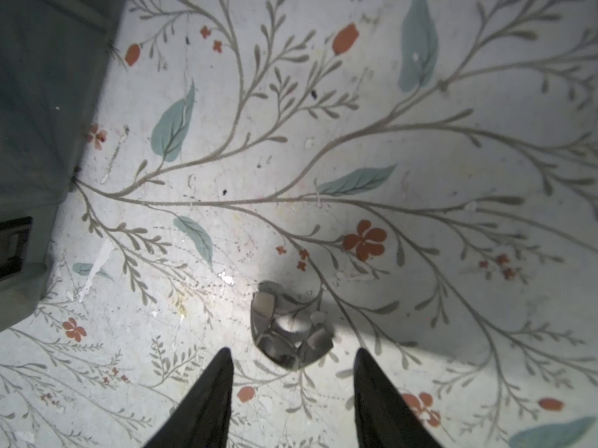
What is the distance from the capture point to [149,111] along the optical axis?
10.4 cm

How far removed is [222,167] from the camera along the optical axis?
0.104 m

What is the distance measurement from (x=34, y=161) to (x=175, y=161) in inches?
2.03

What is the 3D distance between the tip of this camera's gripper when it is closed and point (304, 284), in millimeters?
28

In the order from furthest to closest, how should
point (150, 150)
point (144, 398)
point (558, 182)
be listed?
point (144, 398) > point (150, 150) > point (558, 182)

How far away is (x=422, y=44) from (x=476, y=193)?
0.051m

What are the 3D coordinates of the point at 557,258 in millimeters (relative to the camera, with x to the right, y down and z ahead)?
(91, 11, 91)

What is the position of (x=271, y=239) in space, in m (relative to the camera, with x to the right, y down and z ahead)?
(-0.012, 0.006, 0.107)

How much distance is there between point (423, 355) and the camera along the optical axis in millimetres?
107

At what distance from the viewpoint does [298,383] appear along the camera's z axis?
0.120 meters

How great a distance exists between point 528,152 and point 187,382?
17.5 centimetres

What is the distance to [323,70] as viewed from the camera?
89 millimetres

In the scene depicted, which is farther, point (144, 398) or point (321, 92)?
point (144, 398)

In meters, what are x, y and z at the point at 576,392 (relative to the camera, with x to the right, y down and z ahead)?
(0.106, 0.060, 0.100)

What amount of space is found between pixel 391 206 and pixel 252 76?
7.0cm

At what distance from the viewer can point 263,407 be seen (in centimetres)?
12.7

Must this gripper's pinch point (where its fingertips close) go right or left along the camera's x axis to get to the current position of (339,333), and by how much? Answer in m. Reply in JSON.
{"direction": "right", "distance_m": 0.021}

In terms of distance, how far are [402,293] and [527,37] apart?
0.292 feet

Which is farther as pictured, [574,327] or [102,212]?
[102,212]

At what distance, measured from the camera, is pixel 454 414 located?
0.362 feet

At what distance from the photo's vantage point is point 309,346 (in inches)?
4.25

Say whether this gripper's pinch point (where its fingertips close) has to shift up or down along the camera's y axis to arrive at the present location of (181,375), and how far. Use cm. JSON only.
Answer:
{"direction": "down", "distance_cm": 2.6}

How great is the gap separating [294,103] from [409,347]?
0.104 m

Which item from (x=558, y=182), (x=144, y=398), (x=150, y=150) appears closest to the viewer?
(x=558, y=182)

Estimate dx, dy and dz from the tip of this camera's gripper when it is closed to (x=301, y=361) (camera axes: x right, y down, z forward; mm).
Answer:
(4, 5, 10)

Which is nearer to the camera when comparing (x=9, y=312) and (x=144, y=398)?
(x=9, y=312)

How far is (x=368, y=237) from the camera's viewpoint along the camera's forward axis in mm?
100
